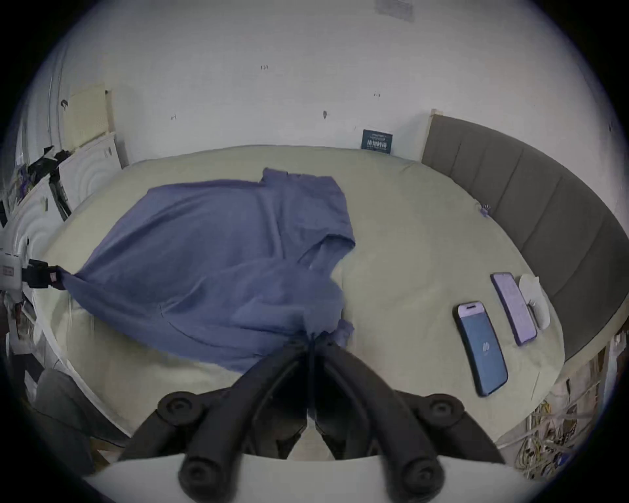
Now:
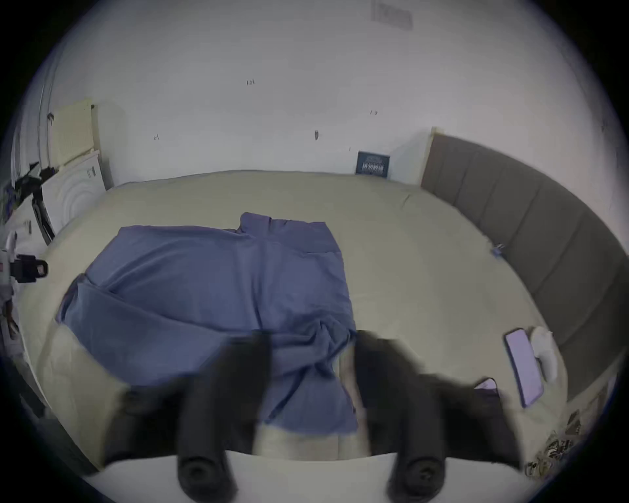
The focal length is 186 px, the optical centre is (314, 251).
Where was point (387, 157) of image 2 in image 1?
[390, 135]
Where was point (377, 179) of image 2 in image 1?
[381, 154]
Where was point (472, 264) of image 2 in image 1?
[459, 216]
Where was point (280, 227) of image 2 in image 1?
[295, 178]
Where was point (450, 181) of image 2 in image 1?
[446, 155]
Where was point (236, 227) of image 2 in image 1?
[258, 180]
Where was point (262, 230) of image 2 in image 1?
[281, 179]
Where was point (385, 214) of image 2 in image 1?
[384, 177]
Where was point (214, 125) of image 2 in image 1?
[229, 105]
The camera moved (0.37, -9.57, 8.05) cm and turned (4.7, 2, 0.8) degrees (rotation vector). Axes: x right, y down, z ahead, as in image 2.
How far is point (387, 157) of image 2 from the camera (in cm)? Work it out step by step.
Same point in image 1: (390, 135)
Lens distortion: too large to triangulate
Depth ≈ 86.6 cm
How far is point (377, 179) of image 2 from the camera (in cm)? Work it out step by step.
Same point in image 1: (381, 154)
Lens distortion: too large to triangulate
Depth ≈ 83.8 cm
